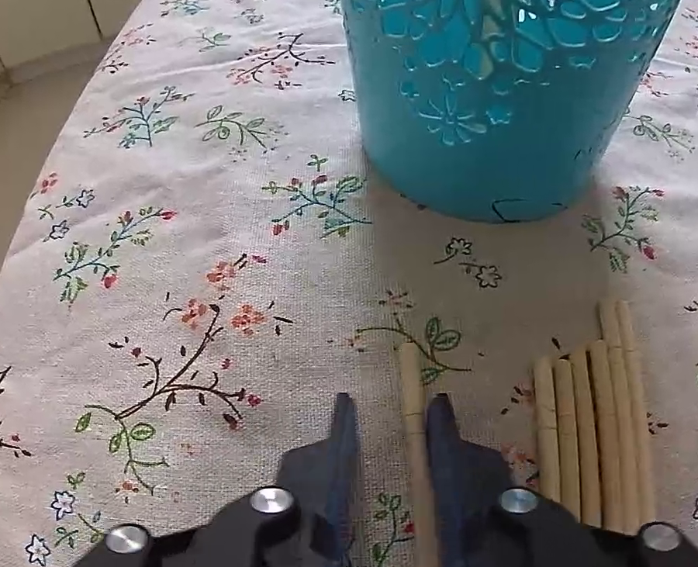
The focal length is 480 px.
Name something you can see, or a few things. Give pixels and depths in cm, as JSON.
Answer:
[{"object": "teal basket", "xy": [491, 18], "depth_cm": 9.6}, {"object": "counter", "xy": [204, 219], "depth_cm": 17.0}, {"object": "single chopstick", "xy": [415, 406], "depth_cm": 13.0}]

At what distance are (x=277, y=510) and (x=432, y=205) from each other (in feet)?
0.400

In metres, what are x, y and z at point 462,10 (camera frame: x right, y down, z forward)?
(0.026, -0.065, 0.098)

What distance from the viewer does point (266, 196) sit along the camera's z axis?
176 mm

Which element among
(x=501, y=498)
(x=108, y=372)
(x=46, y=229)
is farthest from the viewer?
(x=46, y=229)

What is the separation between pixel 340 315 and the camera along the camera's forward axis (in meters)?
0.147

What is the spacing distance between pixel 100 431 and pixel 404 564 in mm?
96

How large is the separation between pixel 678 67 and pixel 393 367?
0.874ft

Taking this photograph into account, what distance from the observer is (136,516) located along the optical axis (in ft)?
0.371

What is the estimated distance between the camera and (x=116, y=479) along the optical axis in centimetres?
11.9

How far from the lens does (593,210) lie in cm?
16.6

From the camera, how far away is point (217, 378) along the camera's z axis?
136 mm

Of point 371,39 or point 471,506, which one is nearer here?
point 471,506

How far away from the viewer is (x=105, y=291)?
15.6 cm

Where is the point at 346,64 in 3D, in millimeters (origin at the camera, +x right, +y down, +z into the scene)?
(-3, -110, 223)

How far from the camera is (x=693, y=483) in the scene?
10.6 centimetres

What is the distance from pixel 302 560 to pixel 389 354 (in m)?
0.077

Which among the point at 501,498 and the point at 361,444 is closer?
the point at 501,498
